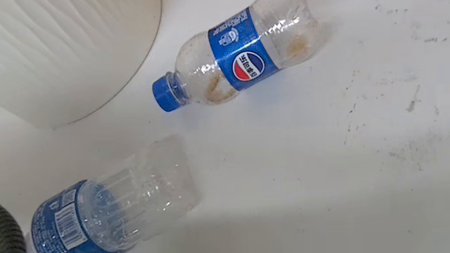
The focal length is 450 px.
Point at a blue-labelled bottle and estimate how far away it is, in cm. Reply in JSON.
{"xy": [109, 209], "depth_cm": 33.7}
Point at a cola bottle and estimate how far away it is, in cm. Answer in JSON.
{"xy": [248, 47], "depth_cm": 36.5}
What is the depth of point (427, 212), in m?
0.30
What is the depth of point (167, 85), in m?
0.40
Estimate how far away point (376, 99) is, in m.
0.36
